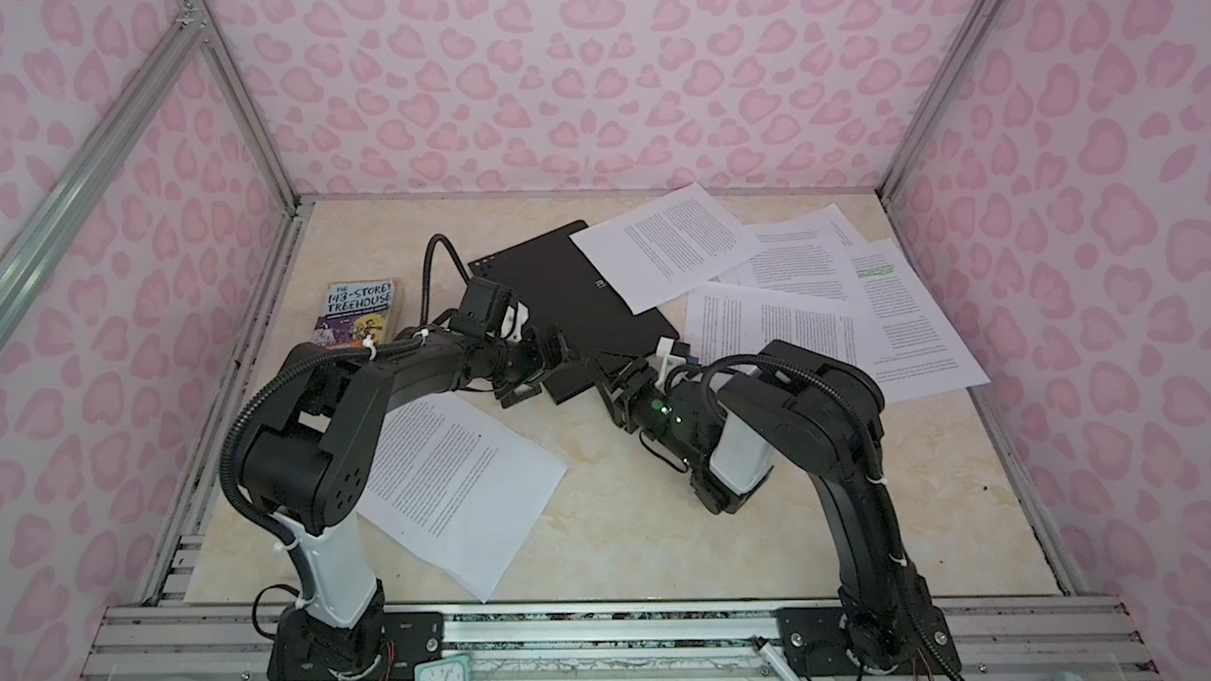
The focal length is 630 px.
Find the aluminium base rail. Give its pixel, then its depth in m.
(175, 654), 0.761 m
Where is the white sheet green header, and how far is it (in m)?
(913, 332), 1.030 m
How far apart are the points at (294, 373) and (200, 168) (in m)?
0.675
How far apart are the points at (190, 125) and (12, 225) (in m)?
0.350
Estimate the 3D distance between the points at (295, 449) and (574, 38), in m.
0.767
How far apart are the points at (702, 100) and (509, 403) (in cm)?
62.2
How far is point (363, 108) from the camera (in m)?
1.117
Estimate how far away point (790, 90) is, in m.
1.101
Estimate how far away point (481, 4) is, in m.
0.978
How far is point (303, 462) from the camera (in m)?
0.490
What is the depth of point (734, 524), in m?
0.844
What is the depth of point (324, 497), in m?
0.481
